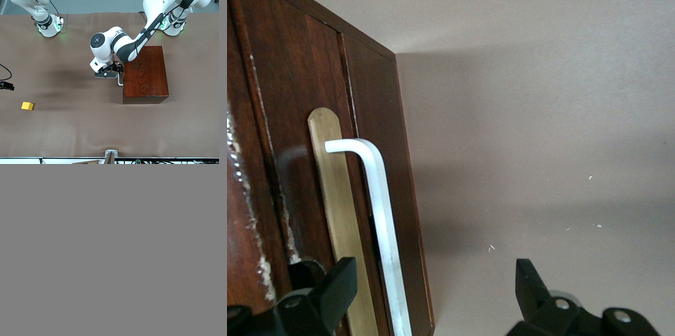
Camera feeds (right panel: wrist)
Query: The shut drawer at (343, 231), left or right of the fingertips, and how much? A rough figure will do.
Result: 6 cm left.
